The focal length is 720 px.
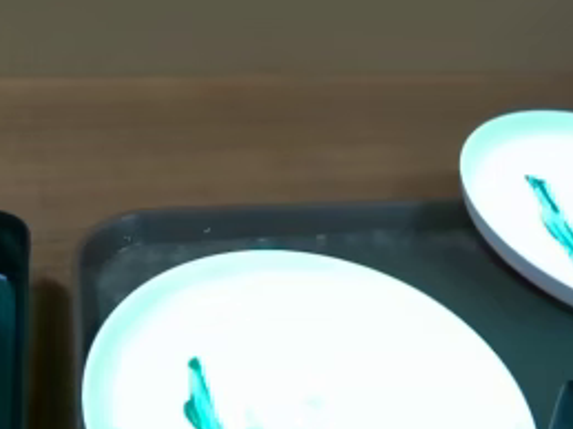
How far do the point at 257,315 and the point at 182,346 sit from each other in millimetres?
43

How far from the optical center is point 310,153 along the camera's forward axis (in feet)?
1.707

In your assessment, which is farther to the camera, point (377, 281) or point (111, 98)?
point (111, 98)

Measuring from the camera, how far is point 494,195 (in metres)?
0.458

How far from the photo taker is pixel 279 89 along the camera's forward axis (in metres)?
0.603

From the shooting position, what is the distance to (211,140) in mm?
516

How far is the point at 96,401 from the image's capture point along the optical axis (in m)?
0.292

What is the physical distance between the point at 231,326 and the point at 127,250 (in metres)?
0.083

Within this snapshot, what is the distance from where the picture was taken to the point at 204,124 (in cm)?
53.4

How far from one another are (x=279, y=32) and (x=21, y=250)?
12.59 inches

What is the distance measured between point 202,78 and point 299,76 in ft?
0.281

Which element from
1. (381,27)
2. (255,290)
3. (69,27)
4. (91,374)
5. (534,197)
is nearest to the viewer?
(91,374)

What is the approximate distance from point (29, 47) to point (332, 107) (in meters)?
0.245

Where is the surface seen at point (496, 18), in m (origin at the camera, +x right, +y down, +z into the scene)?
(0.181, -0.172, 0.643)

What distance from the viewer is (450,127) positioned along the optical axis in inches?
22.90

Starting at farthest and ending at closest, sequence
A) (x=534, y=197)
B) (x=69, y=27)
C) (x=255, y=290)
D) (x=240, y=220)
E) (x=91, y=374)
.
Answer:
(x=69, y=27) > (x=534, y=197) > (x=240, y=220) > (x=255, y=290) > (x=91, y=374)

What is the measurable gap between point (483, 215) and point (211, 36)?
0.266 meters

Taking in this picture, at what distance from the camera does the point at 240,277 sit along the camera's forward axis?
1.219 ft

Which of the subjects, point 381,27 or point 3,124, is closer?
point 3,124

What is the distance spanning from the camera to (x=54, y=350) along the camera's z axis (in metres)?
0.331

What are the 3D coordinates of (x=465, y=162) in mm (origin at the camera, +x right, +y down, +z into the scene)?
(108, -33, 459)

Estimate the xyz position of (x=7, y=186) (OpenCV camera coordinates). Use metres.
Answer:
(-0.176, -0.017, 0.434)
